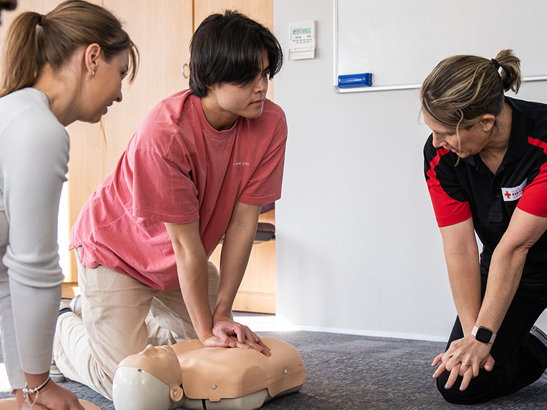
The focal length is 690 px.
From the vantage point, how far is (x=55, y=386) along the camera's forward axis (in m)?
1.06

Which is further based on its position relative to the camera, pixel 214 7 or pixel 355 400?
pixel 214 7

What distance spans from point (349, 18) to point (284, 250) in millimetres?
1018

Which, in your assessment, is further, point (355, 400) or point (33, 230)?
point (355, 400)

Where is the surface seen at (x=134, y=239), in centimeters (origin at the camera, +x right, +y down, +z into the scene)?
(-37, 9, 183)

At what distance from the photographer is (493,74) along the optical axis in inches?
59.3

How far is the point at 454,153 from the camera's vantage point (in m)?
1.66

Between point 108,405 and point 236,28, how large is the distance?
0.98 metres

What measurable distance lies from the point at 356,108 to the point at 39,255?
2.02 metres

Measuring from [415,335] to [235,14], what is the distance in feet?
5.21

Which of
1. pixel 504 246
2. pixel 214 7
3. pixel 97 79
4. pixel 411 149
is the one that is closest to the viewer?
pixel 97 79

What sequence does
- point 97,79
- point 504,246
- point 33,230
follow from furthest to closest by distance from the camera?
point 504,246 → point 97,79 → point 33,230

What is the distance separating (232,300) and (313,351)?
28.1 inches

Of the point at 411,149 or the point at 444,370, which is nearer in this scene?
the point at 444,370

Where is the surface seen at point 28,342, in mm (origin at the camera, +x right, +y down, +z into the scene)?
(-345, 194, 989)

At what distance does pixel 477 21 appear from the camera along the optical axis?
2.56 metres

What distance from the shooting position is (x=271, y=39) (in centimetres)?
164

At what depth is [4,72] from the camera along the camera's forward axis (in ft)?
3.75

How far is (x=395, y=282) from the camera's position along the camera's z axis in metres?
2.76

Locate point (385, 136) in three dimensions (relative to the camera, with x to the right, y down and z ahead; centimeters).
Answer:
(46, -28, 276)

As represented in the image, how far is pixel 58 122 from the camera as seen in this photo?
3.43 ft

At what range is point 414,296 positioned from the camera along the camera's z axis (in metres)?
2.72

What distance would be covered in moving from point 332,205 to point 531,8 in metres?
1.09
